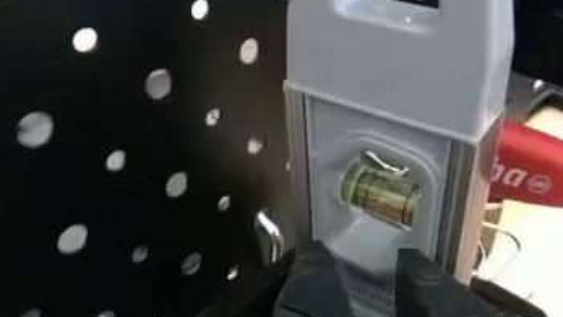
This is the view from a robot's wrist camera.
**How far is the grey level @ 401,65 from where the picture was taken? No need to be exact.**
4 in

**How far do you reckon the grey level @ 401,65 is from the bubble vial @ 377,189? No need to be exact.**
1 in

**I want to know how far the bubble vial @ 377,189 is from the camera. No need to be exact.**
4 in

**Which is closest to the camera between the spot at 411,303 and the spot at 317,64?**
the spot at 411,303

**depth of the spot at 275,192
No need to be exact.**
6 in

